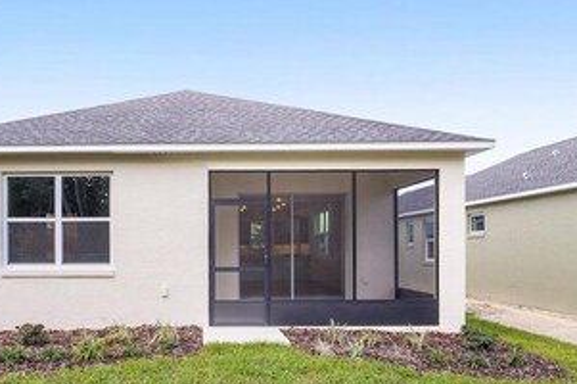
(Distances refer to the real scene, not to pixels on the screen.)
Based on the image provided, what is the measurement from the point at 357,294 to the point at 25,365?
25.3 feet

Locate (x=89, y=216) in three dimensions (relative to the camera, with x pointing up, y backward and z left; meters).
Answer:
(-0.43, -8.53, 3.69)

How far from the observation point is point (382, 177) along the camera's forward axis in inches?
464

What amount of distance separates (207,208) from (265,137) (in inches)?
64.9

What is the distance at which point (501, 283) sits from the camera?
16436mm

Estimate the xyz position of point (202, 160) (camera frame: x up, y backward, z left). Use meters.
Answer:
(0.56, -8.91, 1.62)

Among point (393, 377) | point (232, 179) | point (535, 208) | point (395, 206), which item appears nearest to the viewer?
point (393, 377)

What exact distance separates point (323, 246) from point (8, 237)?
273 inches

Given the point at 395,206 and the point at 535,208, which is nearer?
the point at 395,206

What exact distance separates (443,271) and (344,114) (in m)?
4.17

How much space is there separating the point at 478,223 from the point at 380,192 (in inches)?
269

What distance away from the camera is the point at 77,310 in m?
8.17

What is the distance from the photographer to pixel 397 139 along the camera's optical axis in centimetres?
938

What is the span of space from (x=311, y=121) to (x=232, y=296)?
3.88 meters

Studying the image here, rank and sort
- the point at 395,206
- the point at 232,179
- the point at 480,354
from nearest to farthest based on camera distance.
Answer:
the point at 480,354 < the point at 232,179 < the point at 395,206

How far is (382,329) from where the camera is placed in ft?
30.5

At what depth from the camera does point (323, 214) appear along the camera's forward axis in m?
12.0

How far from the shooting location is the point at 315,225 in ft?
38.9

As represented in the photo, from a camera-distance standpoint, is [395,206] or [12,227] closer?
[12,227]

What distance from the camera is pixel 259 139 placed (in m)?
9.00

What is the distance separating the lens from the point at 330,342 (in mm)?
7761

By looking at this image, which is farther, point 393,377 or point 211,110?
point 211,110

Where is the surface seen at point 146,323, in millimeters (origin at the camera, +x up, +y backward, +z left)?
(-2388, -8388, 2585)
